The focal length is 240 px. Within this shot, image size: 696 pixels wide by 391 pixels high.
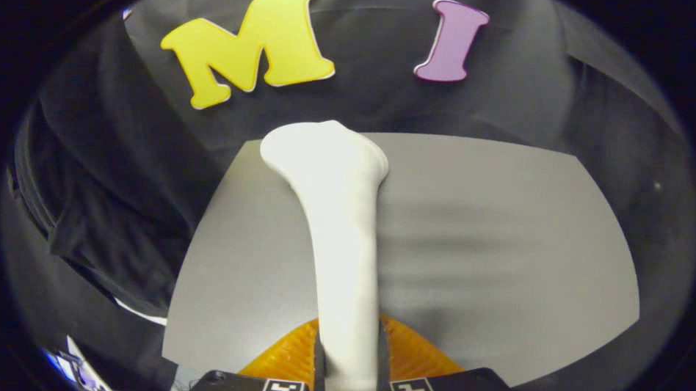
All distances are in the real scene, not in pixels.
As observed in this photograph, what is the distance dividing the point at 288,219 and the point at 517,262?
7.84 inches

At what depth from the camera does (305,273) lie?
0.538 ft

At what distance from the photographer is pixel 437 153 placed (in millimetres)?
246

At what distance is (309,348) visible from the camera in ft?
0.284

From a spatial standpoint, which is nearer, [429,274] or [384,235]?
[429,274]

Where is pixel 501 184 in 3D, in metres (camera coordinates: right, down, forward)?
(0.157, -0.018, 0.208)

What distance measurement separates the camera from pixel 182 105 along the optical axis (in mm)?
507

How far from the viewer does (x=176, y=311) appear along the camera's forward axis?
5.60 inches

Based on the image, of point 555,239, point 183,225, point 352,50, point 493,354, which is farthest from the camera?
point 352,50

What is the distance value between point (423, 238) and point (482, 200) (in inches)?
3.06

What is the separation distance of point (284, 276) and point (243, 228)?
7.0cm

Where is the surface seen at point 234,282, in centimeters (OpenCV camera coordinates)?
(-9.2, 7.7, 16.2)

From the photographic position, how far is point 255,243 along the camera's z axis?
18.7 centimetres

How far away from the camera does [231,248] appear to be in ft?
0.607

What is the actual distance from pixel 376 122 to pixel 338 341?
60.1cm

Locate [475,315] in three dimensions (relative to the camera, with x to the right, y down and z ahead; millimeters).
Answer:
(87, 91, 123)

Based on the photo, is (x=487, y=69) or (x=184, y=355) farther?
(x=487, y=69)

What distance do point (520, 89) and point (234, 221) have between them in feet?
2.482

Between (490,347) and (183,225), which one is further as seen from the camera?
(183,225)

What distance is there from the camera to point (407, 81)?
509mm

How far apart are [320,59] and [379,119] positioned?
240 mm

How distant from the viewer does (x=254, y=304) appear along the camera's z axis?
14.8cm

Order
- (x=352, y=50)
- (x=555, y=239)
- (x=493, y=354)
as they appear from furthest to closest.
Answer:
(x=352, y=50) → (x=555, y=239) → (x=493, y=354)
